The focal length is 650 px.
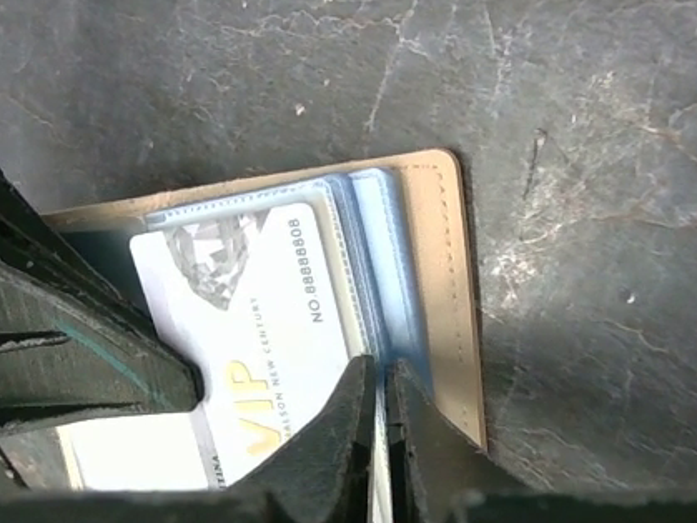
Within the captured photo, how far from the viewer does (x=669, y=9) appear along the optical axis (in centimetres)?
11.3

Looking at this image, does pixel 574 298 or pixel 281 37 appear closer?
pixel 574 298

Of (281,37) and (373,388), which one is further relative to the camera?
(281,37)

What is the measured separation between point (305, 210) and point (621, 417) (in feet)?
0.26

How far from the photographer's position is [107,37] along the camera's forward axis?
0.22 metres

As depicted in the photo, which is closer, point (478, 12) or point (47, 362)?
point (478, 12)

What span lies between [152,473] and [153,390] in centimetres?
4.4

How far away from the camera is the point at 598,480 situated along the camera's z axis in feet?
0.42

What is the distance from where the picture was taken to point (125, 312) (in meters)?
0.18

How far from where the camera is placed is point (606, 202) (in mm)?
123

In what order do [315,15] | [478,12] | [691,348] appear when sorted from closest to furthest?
[691,348]
[478,12]
[315,15]

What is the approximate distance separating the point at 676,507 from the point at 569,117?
10.6cm

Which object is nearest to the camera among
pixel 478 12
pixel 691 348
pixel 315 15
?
pixel 691 348

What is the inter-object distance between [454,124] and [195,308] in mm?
79

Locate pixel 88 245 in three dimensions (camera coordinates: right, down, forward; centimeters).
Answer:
(-7.9, -0.5, 20.5)

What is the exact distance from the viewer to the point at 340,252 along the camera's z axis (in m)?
0.14

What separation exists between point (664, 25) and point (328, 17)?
0.258 feet

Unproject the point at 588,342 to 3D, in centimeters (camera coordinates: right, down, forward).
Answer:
(4.9, 1.6, 12.8)

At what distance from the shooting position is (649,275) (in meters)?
0.12

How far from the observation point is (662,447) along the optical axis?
121 millimetres

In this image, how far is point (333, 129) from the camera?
0.537 ft

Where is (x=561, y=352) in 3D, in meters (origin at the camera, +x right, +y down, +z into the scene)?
(0.044, 0.019, 0.132)

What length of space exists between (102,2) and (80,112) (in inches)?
1.48
